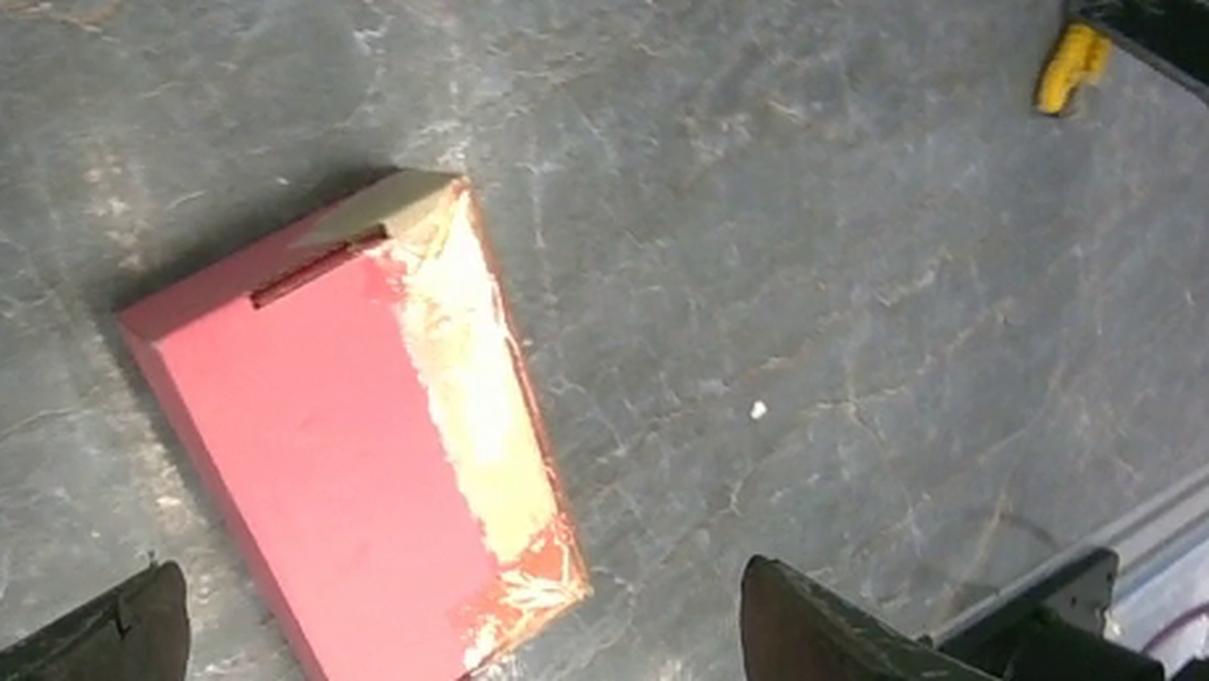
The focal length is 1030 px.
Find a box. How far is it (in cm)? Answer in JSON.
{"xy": [335, 372], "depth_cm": 23.1}
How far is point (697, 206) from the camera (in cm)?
31.9
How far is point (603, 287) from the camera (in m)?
0.306
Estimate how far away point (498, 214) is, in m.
0.276
